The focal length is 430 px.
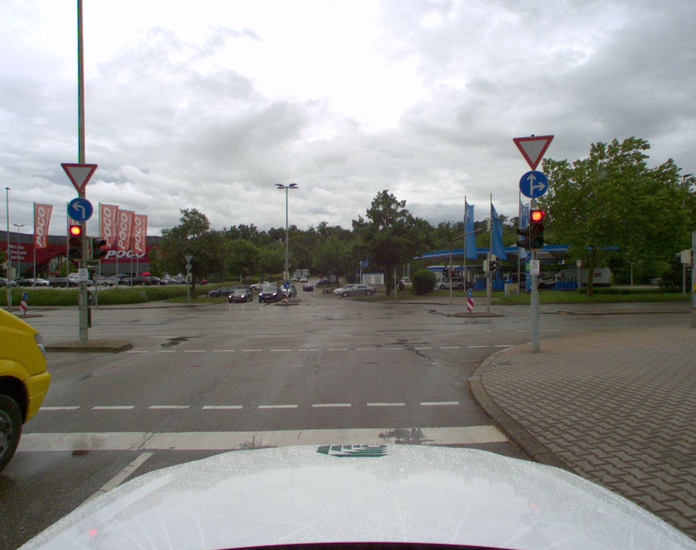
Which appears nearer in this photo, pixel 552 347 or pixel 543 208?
pixel 552 347

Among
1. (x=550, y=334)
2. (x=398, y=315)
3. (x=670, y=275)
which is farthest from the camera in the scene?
(x=670, y=275)

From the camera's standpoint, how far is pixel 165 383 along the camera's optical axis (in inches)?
270

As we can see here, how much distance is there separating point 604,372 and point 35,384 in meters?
7.40

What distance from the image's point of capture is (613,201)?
29476mm

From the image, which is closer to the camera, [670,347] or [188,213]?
[670,347]

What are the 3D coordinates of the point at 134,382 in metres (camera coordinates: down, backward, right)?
(1.70, -6.81, -3.43)

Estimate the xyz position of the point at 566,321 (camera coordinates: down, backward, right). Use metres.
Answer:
(1.88, -17.54, 8.93)

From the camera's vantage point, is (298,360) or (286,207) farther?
(286,207)

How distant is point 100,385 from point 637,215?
3394cm

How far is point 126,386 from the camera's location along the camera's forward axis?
261 inches

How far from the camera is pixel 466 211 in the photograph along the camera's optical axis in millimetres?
44241

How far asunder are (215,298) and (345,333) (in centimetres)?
3588

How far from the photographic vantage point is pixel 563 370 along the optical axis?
6.98 meters

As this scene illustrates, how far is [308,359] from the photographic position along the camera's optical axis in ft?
29.5

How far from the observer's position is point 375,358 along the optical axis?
9.01 meters

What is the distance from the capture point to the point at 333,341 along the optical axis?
1227 centimetres

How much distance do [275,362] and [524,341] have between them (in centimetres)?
680

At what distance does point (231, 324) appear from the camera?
17.7m

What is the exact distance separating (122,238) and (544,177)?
42.5 metres

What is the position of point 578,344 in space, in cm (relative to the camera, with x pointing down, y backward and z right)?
(160, -1001, 539)

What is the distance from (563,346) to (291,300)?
35.3 meters

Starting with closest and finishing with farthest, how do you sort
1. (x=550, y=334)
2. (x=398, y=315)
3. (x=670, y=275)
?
1. (x=550, y=334)
2. (x=398, y=315)
3. (x=670, y=275)
